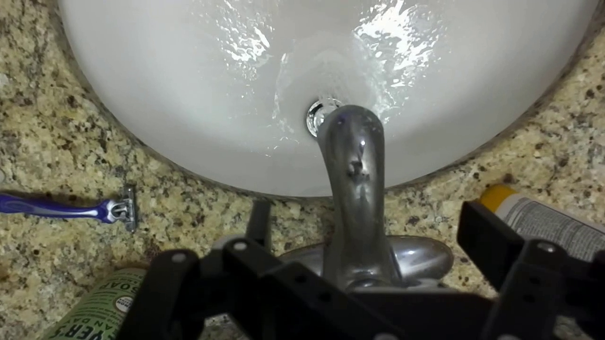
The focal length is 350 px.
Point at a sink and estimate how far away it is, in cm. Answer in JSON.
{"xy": [179, 108], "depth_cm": 28.3}
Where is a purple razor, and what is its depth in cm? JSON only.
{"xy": [57, 208], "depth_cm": 26.3}
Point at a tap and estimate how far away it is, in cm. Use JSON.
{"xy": [357, 189], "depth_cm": 20.4}
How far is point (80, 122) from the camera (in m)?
0.270
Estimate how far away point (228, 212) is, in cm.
28.5
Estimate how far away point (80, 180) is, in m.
0.280
